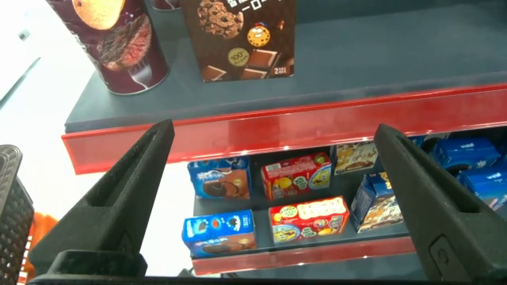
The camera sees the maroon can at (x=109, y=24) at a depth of 20.1 cm.
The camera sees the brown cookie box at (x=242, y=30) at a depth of 20.7 cm.
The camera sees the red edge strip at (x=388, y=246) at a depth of 52.2 cm.
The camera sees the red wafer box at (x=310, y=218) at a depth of 46.1 cm.
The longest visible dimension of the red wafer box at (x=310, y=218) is 14.0 cm.
